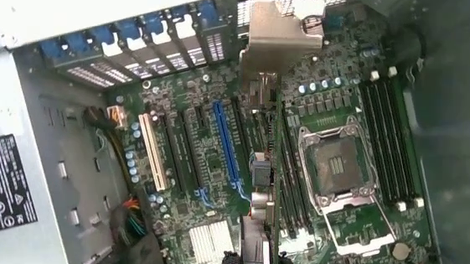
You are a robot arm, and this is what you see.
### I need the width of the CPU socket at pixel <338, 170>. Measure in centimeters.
Probably around 7.9 centimeters.

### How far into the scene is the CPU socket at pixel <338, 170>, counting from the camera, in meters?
Estimated at 0.374 meters.

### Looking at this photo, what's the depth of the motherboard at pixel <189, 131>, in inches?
14.7 inches.

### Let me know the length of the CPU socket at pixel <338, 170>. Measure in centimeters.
close to 13.8 centimeters

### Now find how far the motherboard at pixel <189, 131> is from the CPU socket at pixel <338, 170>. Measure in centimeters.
My estimate is 17.5 centimeters.

